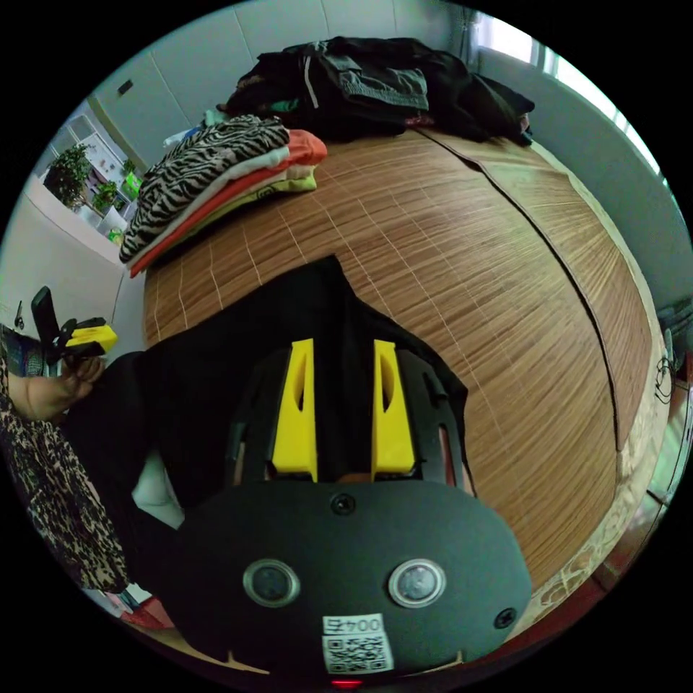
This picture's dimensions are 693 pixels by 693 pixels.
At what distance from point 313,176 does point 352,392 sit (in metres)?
0.44

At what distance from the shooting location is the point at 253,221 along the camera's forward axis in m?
0.31

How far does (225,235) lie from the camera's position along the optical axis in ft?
1.01

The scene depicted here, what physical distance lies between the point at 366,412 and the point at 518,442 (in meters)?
0.23

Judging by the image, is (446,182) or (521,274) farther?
(446,182)

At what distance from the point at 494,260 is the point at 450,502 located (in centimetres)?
36.7

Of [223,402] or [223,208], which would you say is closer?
[223,402]

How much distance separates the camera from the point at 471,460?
21.0 centimetres

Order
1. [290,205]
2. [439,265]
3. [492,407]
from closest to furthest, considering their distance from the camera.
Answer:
[492,407]
[439,265]
[290,205]

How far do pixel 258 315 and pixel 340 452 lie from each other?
20.5 centimetres

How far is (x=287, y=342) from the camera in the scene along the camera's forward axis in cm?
24.4

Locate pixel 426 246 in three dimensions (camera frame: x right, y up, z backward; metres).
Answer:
(0.121, 0.163, -0.276)

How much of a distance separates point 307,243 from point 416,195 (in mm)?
232

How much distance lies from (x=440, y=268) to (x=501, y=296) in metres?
0.11

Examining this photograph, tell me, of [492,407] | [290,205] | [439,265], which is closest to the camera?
[492,407]

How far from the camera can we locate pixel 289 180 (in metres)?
0.29

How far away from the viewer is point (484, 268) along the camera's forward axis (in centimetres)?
26.3

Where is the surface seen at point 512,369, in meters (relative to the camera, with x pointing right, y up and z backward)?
(0.235, -0.026, -0.230)

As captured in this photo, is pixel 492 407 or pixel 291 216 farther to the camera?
pixel 291 216

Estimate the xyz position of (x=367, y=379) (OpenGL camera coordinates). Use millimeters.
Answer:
(22, -33, -234)

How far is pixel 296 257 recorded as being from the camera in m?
0.28

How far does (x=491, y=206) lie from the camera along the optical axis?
289mm

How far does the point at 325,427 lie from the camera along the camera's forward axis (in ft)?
0.74
